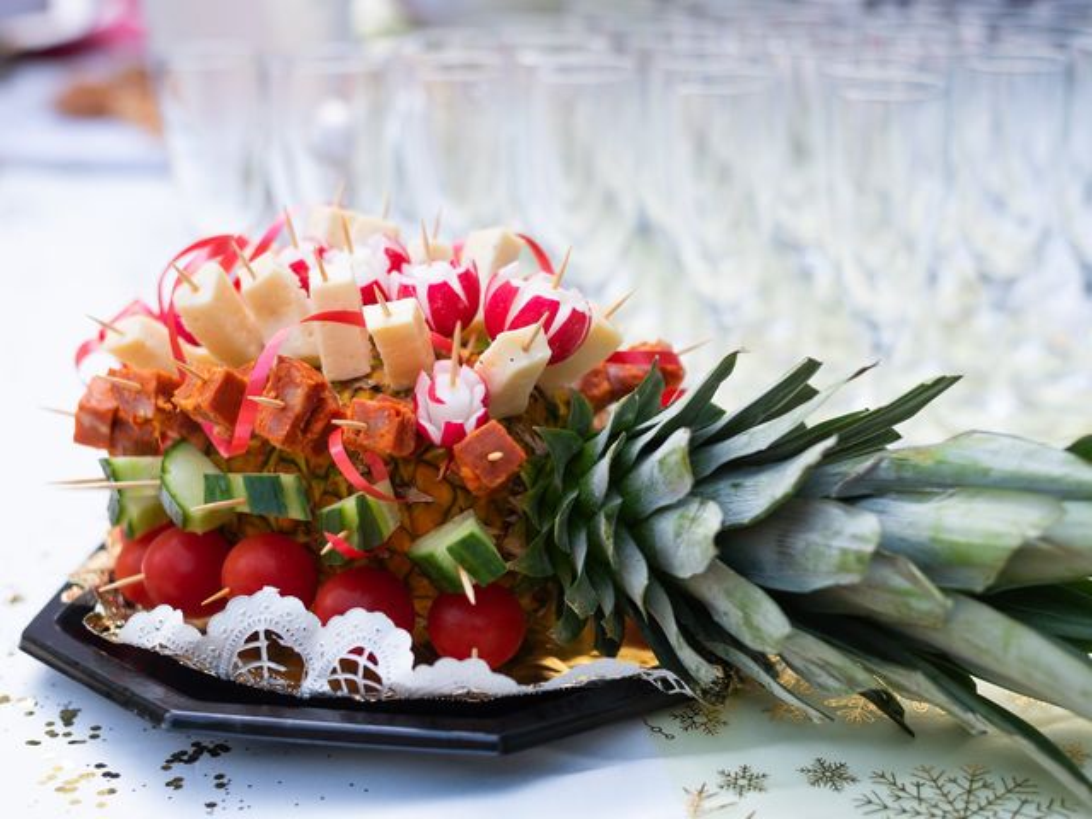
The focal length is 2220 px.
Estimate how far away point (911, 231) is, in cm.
88.2
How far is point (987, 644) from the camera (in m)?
0.62
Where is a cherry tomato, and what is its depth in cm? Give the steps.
Position in the image: (365, 596)
Edges: (319, 591), (412, 601)
Span in the image = √((412 − 319)² + (601 − 591)²) = 94 px
True span ≈ 2.9 cm
Depth = focal length × true span ÷ span in the image = 2220 × 2.9 ÷ 94 = 68.5 cm
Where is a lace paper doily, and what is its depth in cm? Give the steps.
Position in the image: (343, 656)
Edges: (108, 635), (691, 691)
Span in the image = √((691 − 108)² + (691 − 635)²) = 586 px
True span ≈ 17.8 cm
Depth = focal length × true span ÷ span in the image = 2220 × 17.8 ÷ 586 = 67.4 cm
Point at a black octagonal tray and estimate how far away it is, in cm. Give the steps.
Position in the image: (321, 717)
Edges: (19, 645), (674, 702)
Span in the image = √((674 − 19)² + (702 − 645)²) = 657 px
True span ≈ 19.5 cm
Depth = focal length × true span ÷ span in the image = 2220 × 19.5 ÷ 657 = 65.9 cm
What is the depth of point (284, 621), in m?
0.68
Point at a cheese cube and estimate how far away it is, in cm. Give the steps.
Position in the image: (340, 336)
Edges: (331, 265), (348, 379)
Span in the image = √((348 − 331)² + (379 − 265)²) = 115 px
True span ≈ 3.6 cm
Depth = focal length × true span ÷ span in the image = 2220 × 3.6 ÷ 115 = 69.5 cm
